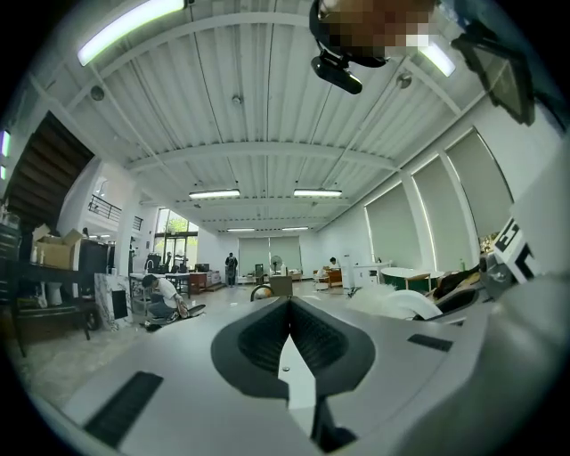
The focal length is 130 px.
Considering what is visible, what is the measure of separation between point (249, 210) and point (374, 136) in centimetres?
395.0

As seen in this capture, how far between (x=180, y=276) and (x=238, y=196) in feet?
9.419

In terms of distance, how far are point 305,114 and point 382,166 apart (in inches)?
71.29

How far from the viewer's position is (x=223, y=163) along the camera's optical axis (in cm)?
226.4

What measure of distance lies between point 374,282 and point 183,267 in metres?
6.082

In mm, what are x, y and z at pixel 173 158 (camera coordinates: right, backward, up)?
(-1900, -1673, 1190)

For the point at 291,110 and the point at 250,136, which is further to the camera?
the point at 250,136

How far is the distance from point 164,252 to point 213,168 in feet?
18.766

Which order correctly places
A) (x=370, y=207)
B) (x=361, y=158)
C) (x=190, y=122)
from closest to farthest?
(x=190, y=122)
(x=361, y=158)
(x=370, y=207)

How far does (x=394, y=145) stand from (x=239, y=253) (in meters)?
6.244

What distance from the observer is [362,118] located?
1.466m

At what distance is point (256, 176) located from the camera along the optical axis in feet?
9.147

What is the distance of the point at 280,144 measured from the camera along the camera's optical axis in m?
1.930

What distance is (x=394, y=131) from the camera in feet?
5.148

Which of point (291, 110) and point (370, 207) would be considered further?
point (370, 207)

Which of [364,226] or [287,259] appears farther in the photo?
[287,259]

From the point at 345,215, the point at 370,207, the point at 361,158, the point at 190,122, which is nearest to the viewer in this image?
the point at 190,122

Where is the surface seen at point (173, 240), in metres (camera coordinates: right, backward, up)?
(-5.365, -5.179, -0.500)

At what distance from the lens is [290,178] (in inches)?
115.79

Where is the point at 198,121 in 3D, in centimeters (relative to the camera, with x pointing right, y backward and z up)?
(-123.9, -135.4, 150.1)

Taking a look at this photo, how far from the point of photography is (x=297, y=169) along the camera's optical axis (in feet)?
8.668

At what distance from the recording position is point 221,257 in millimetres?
5546

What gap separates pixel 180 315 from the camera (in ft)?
5.926
